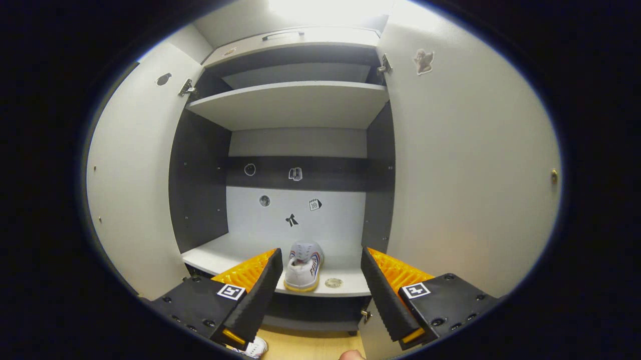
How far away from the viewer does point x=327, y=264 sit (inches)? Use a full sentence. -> In camera coordinates, point x=327, y=264 has a depth of 14.5 inches.
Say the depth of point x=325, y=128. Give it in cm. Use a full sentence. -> In camera coordinates, point x=325, y=128 has a depth of 49.4 centimetres.
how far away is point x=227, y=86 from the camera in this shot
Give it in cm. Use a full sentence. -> From the lens, point x=227, y=86 is about 37.2 centimetres away.
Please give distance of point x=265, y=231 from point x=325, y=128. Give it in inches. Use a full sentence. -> The Euclidean distance from point x=265, y=231 to point x=325, y=128 measures 17.2 inches.
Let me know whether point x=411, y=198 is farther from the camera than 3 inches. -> Yep.
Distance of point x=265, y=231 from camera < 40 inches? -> Yep.
